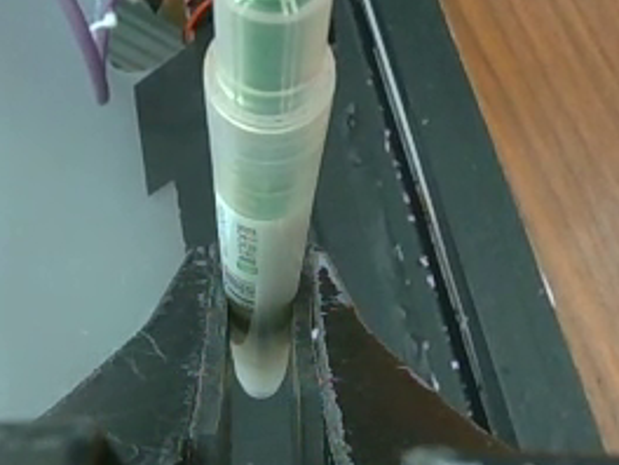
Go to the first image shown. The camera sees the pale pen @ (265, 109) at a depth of 0.087 m.
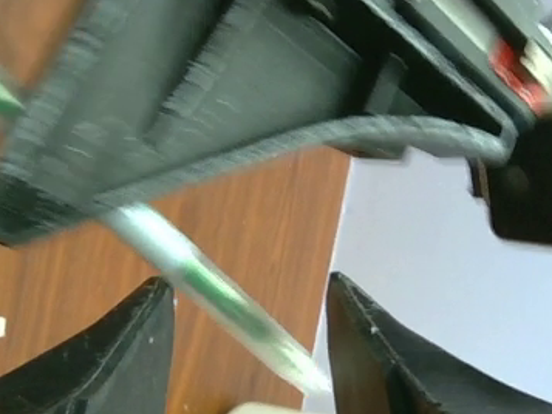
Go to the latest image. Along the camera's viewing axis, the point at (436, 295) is 0.748 m out.
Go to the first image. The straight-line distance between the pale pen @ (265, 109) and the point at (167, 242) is 0.339 m.
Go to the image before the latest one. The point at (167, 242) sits 0.420 m from the camera.
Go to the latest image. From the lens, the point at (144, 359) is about 0.103 m away.
